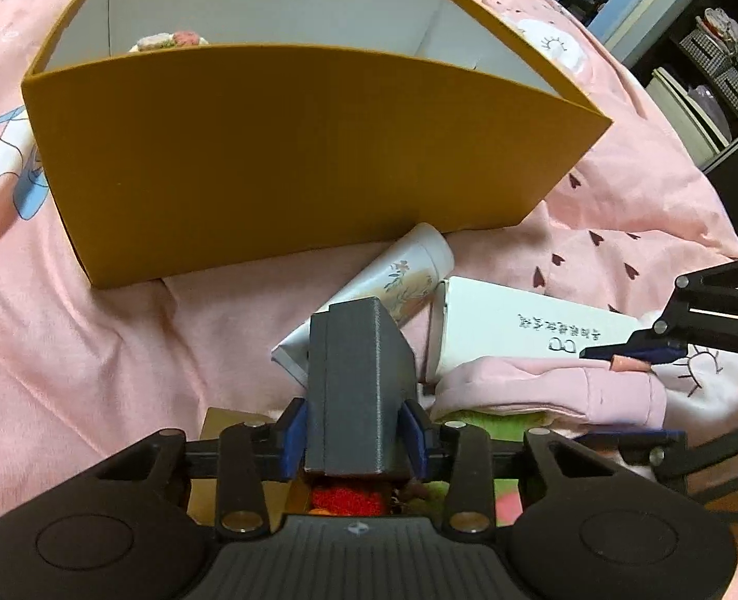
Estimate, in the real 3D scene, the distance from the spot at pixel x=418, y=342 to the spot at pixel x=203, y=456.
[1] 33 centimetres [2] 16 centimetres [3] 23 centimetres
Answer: 2
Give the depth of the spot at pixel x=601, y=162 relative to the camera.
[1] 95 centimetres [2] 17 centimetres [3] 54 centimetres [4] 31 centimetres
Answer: 4
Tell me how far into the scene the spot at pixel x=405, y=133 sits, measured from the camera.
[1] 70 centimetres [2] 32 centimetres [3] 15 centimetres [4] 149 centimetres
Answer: 3
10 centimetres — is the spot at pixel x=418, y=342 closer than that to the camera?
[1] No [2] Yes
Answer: 1
